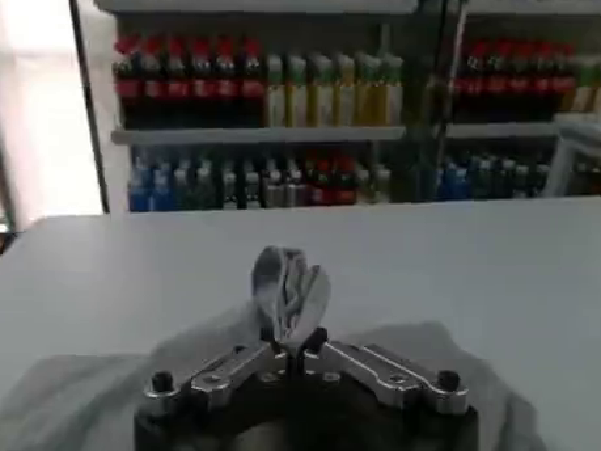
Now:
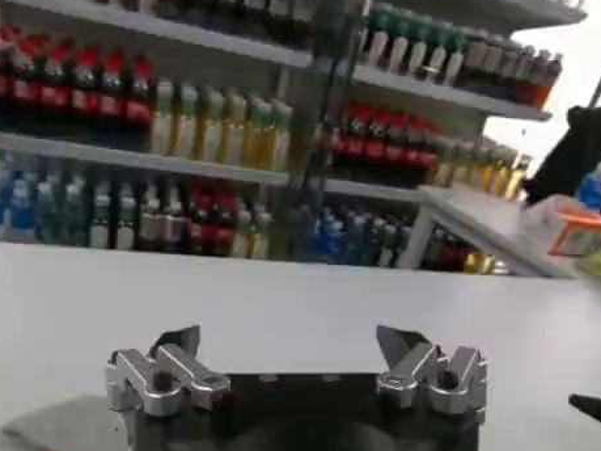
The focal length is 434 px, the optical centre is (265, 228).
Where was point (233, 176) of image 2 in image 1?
[349, 137]
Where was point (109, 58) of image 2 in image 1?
[220, 45]
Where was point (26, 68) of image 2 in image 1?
[154, 68]
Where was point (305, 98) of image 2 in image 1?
[412, 46]
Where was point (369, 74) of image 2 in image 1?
[484, 4]
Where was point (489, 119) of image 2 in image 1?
out of view
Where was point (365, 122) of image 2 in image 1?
[484, 58]
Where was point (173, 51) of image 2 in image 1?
[274, 26]
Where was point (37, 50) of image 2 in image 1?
[159, 50]
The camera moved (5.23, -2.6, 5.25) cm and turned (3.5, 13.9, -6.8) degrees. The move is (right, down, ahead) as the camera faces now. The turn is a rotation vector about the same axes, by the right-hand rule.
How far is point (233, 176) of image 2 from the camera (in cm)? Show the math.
Match in image 1: (349, 137)
Lens distortion: small
Corrected for the turn = (349, 137) rotated by (-3.5, -13.9, 6.8) degrees = (251, 170)
Disparity in x = 251 − 233 = 18 px
Pixels from centre = 251 − 265 = -14 px
Depth = (focal length × move right − pixels from centre × move ahead) ÷ disparity = (434 × 5.23 − (-14) × 5.25) ÷ 18 = (2269.82 − (-73.5)) ÷ 18 = 2343.32 ÷ 18 = 130.2 cm
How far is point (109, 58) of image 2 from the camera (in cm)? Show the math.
Match in image 1: (220, 45)
Lens distortion: small
Corrected for the turn = (220, 45) rotated by (-3.5, -13.9, 6.8) degrees = (133, 57)
Disparity in x = 133 − 109 = 24 px
Pixels from centre = 133 − 265 = -132 px
Depth = (focal length × move right − pixels from centre × move ahead) ÷ disparity = (434 × 5.23 − (-132) × 5.25) ÷ 24 = (2269.82 − (-693)) ÷ 24 = 2962.82 ÷ 24 = 123.5 cm
